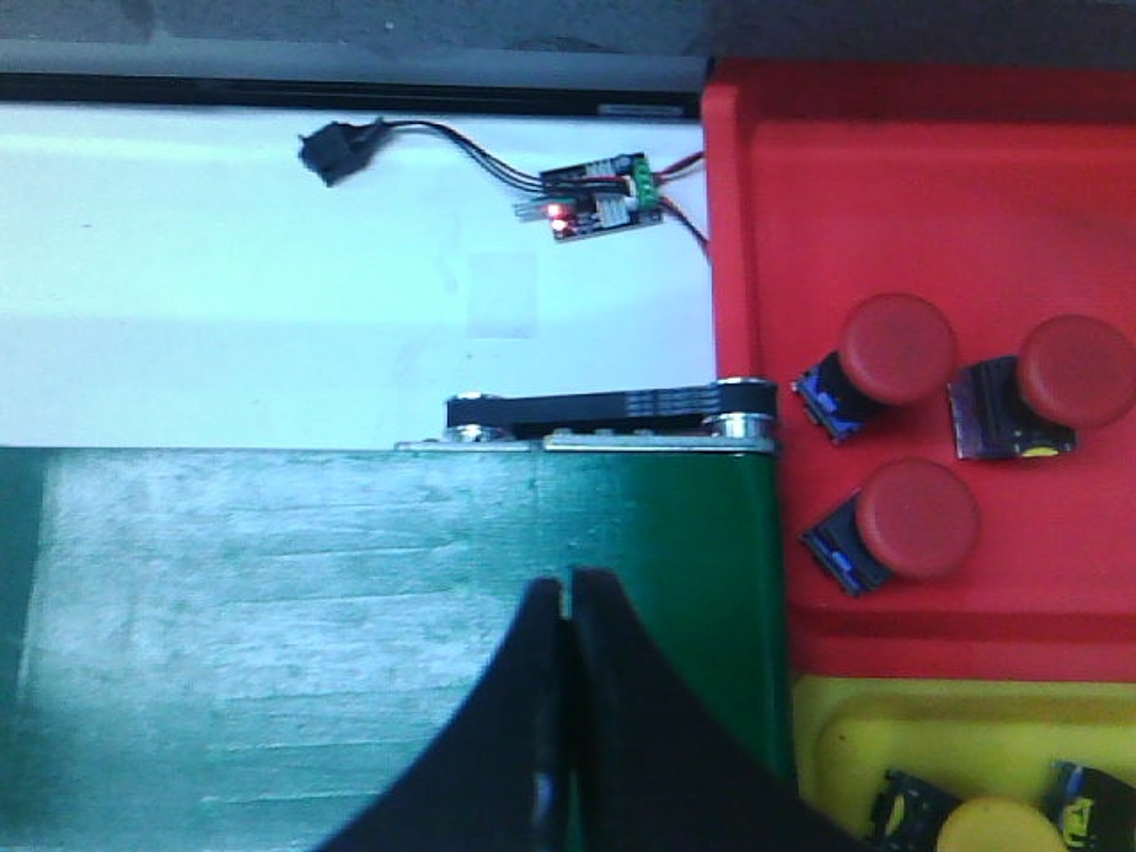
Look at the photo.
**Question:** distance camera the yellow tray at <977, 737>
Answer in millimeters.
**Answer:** 325mm

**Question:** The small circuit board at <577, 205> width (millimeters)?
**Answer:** 33mm

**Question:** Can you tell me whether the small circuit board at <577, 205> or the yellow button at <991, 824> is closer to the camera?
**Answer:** The yellow button

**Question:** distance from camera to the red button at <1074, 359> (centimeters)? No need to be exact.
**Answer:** 29cm

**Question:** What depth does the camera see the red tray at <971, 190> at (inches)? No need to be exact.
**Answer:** 15in

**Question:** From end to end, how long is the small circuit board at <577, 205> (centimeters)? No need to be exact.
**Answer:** 6cm

